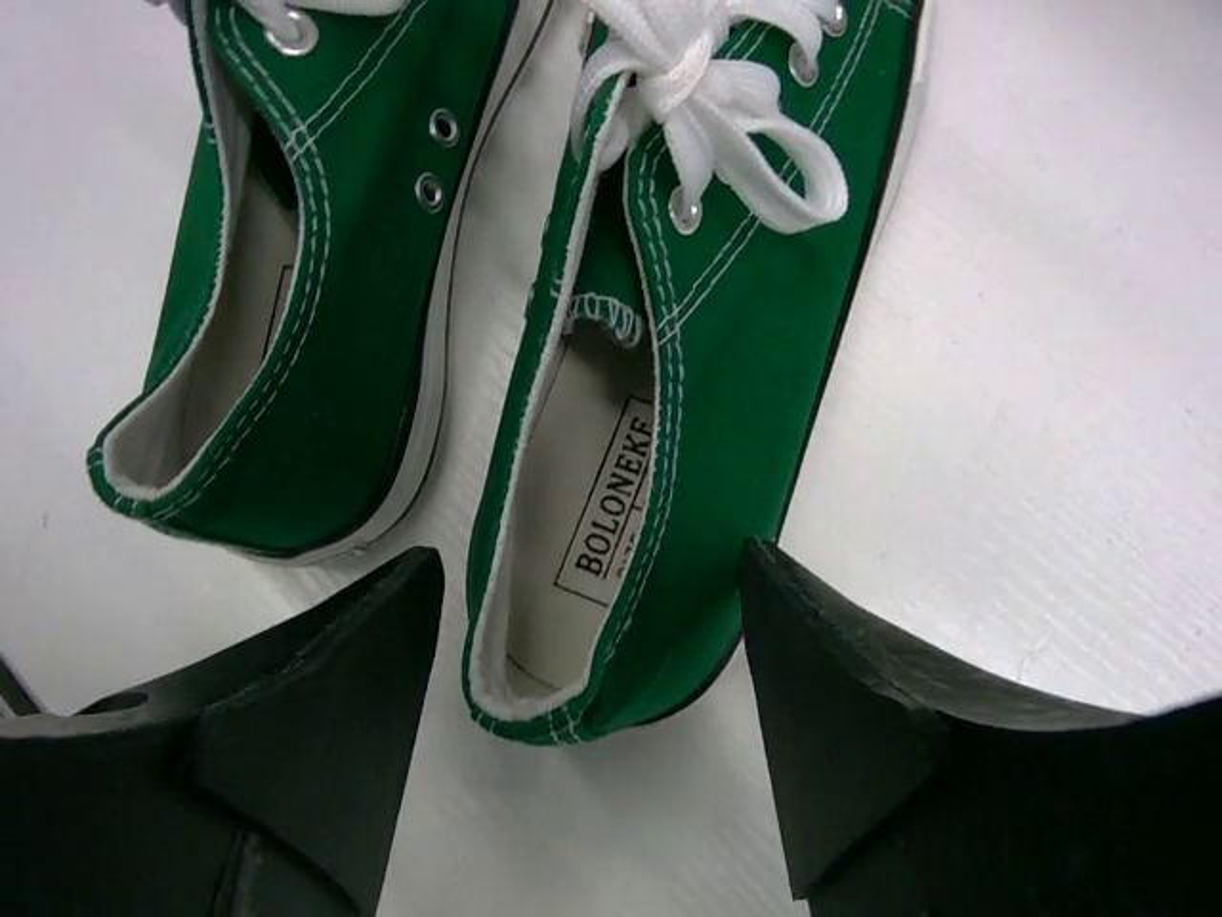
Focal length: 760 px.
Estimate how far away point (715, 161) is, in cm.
13.7
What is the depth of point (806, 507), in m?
0.19
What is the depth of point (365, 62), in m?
0.15
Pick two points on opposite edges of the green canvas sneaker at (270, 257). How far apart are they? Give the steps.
Real size ≈ 6.2 cm
Edges: (176, 241), (443, 289)
Size in the image = √((443 − 176)² + (289 − 241)²) = 271 px
